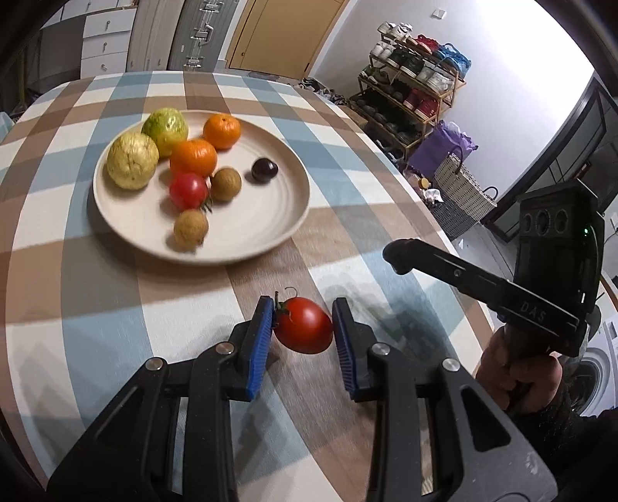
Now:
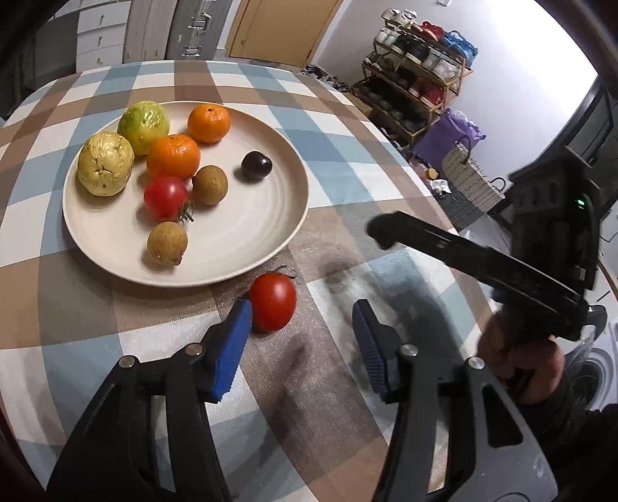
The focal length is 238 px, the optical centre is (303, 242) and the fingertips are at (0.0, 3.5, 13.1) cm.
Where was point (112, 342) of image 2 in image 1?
[135, 315]
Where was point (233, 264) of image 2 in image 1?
[246, 249]
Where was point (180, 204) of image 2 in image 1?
[202, 197]
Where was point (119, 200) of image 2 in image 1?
[143, 193]
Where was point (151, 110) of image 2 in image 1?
[174, 116]
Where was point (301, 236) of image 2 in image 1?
[303, 230]
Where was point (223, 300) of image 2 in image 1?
[236, 280]
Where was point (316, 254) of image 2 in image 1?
[316, 245]
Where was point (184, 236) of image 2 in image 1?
[206, 223]
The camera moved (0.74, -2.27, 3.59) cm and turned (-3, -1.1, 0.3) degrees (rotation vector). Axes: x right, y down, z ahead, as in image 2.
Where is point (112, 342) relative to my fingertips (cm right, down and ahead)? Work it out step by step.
Same point in image 1: (135, 315)
Lens distortion: too large to triangulate
Estimated depth: about 11.9 cm
Right of the camera: about -13.9 cm
Down from the camera: about 7.3 cm
Offset = (right, down, depth) - fingertips = (-13.9, 7.3, 11.9) - (0.0, 3.5, 13.1) = (-13.9, 3.8, -1.2) cm
Is that point where the fingertips would close? no
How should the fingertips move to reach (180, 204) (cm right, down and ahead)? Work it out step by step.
Same point in image 1: (202, 197)
Lens distortion: too large to triangulate
Estimated depth: about 17.4 cm
Right of the camera: about -10.0 cm
Down from the camera: about -3.1 cm
Offset = (right, down, depth) - fingertips = (-10.0, -3.1, 17.4) - (0.0, 3.5, 13.1) = (-10.0, -6.6, 4.3) cm
Is that point where the fingertips would close? no
